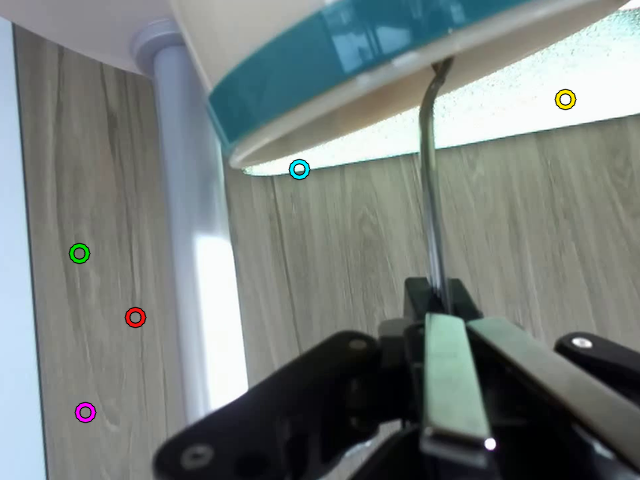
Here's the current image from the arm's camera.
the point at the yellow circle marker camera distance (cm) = 57.5
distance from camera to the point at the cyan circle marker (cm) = 68.1
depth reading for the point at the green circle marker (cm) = 64.3
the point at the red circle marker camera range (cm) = 62.5
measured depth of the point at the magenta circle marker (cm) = 61.4
